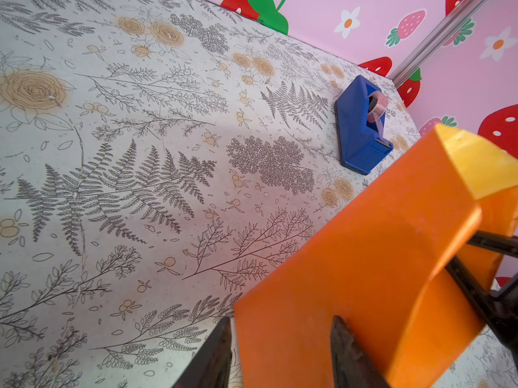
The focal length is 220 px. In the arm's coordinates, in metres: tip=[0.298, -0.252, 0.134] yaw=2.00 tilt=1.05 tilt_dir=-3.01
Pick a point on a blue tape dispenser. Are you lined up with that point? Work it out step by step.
Blue tape dispenser: pixel (361, 104)
Going straight down, the gripper lands at: (213, 332)
Offset right in the picture: about 0.185 m
Offset up in the picture: about 0.313 m
Picture right, in the arm's axes = (cos(yaw), sin(yaw)) = (cos(2.00), sin(2.00)) = (-0.416, 0.909)
Picture up, in the arm's axes = (-sin(yaw), cos(yaw)) = (-0.909, -0.416)
Move = offset right * picture right + offset up * picture up = 0.185 * (-0.416, 0.909) + 0.313 * (-0.909, -0.416) = (-0.361, 0.038) m
New position = tip + move = (0.298, -0.252) + (-0.361, 0.038) = (-0.063, -0.214) m
Length of the move = sqrt((-0.361)^2 + 0.038^2) = 0.363 m
Lined up (within 0.02 m)? 0.363 >= 0.02, so no
